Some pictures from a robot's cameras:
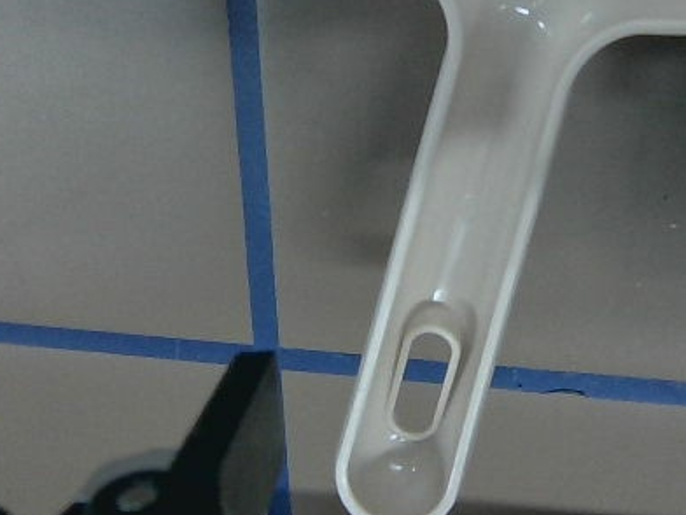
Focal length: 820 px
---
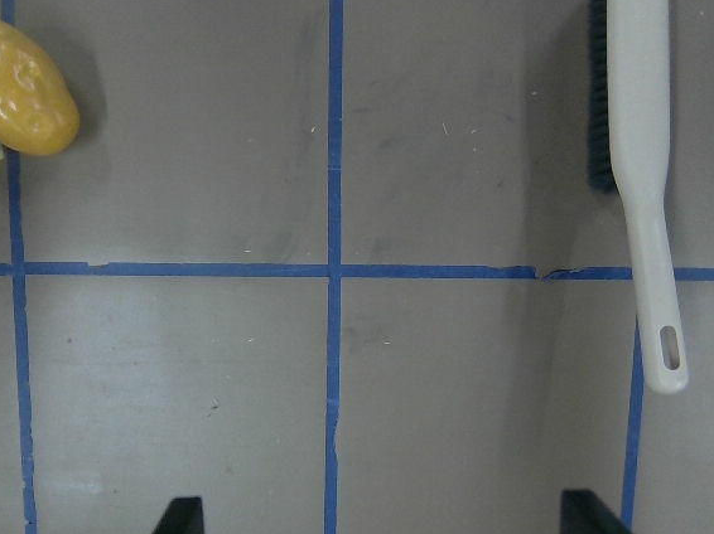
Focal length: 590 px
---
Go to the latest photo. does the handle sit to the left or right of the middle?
Right
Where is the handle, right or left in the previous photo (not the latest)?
Right
